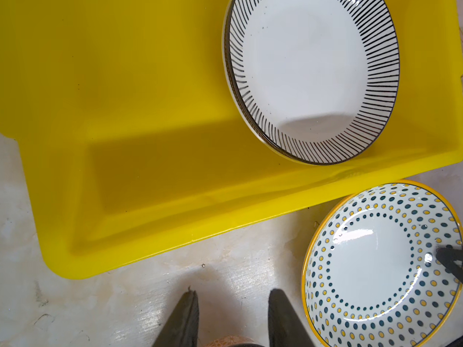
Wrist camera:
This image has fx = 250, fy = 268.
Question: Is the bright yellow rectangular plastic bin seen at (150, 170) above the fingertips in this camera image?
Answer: Yes.

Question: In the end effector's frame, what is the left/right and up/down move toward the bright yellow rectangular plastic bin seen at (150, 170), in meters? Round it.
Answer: You'd move 0.07 m to the left and 0.02 m down.

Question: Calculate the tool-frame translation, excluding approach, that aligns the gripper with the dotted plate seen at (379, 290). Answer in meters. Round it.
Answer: The alignment correction needed for the dotted plate seen at (379, 290) in the gripper's own frame is 0.20 m to the right and 0.19 m down.

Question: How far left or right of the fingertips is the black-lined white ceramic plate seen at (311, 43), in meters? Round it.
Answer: It's 0.09 m to the right.

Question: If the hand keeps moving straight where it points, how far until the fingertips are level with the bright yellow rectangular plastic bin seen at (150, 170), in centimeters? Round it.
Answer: 15 cm from the fingertips.

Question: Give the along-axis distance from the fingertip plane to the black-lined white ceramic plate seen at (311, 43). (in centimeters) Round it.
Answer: Estimated 24 cm.

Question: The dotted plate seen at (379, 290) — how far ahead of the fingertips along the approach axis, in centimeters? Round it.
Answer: 16 cm along the approach axis.

